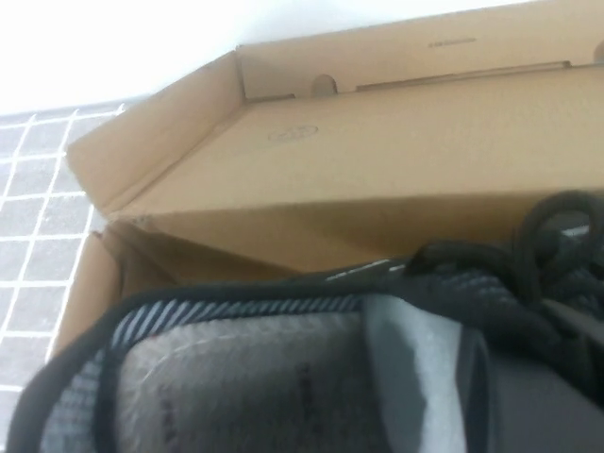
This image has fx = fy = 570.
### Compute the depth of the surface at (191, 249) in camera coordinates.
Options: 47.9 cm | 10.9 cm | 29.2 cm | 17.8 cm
29.2 cm

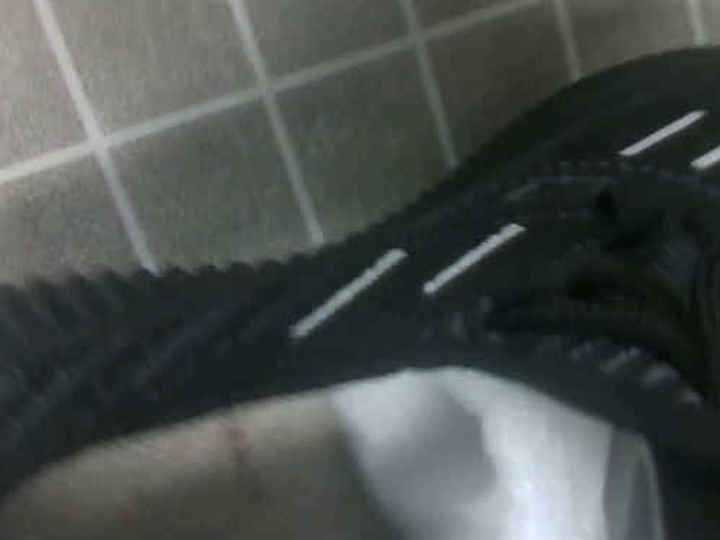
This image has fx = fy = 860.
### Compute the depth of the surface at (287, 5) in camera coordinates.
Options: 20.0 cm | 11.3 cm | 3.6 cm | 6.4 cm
20.0 cm

